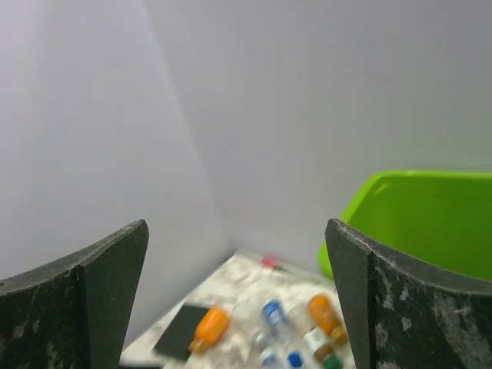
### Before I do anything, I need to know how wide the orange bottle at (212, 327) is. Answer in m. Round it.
The orange bottle at (212, 327): about 0.07 m.

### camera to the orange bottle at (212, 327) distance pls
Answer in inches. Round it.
Somewhere near 30 in.

